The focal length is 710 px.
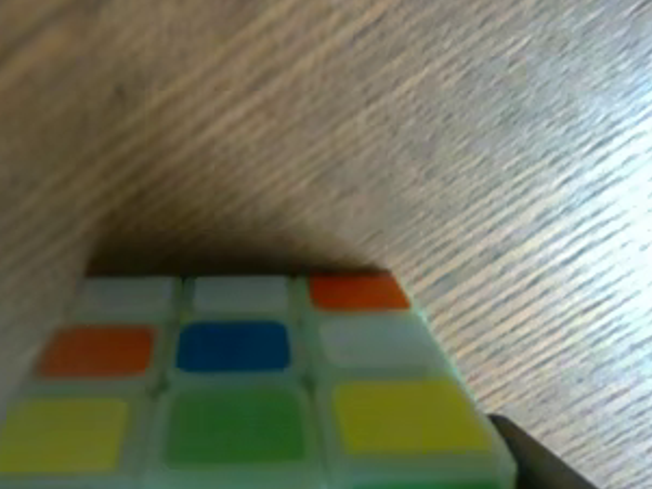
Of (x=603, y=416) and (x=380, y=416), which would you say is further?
(x=603, y=416)

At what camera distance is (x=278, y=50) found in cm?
11.2

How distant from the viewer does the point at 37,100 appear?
109mm

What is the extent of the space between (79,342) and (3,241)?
0.108ft

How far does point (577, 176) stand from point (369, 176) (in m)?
0.035

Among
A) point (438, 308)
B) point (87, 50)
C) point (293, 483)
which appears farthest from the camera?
point (438, 308)

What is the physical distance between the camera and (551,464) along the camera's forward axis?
0.278 ft

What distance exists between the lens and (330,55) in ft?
0.373

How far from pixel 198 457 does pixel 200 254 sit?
0.054 meters

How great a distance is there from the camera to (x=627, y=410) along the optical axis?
0.465ft

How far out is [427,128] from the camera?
0.392 ft

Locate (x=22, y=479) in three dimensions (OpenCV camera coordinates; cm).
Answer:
(-3.0, 2.3, 6.6)

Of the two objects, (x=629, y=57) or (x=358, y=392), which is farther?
(x=629, y=57)

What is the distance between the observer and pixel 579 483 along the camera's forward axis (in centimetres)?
8.1

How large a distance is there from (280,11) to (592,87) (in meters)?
0.052

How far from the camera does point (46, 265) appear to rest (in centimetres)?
11.8

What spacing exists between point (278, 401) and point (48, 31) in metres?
0.069

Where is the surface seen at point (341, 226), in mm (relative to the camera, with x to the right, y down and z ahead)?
(2, -3, 123)

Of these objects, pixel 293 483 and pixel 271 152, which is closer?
pixel 293 483

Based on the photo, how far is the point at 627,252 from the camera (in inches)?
5.17

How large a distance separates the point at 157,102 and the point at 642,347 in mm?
97

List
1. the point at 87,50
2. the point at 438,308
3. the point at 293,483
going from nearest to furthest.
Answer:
1. the point at 293,483
2. the point at 87,50
3. the point at 438,308

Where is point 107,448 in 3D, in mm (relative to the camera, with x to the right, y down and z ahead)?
(-23, 22, 72)
